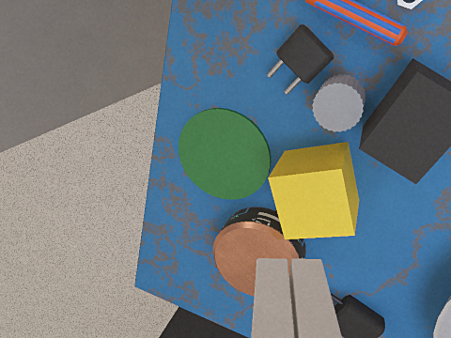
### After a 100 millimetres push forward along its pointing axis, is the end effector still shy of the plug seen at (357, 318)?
Yes.

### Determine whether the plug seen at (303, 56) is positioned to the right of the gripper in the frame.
Yes.

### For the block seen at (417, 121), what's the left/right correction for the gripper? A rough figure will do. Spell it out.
Ninety-four millimetres to the right.

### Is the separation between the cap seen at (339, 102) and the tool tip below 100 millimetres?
No.

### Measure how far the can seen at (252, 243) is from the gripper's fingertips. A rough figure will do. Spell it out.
Two hundred forty millimetres.

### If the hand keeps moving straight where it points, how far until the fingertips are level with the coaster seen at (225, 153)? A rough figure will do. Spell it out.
Two hundred thirty-one millimetres.

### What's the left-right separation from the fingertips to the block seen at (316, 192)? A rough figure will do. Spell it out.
Thirty-five millimetres to the right.

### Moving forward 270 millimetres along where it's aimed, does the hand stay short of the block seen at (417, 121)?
No.

